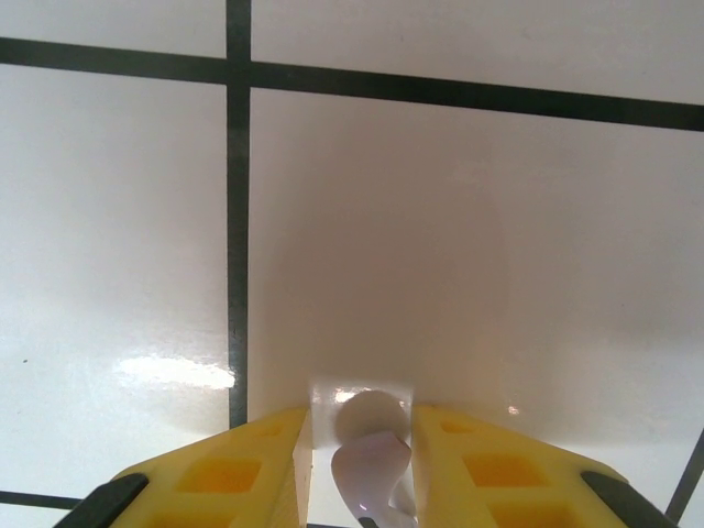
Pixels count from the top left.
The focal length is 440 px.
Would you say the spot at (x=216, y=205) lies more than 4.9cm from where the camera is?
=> yes
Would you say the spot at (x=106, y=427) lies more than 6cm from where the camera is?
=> yes
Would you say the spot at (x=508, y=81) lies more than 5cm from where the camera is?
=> yes
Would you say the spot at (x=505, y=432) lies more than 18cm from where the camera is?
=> no
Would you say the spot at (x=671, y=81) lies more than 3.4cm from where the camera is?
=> yes
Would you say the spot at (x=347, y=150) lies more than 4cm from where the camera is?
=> yes
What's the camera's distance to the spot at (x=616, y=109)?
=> ~6.9cm
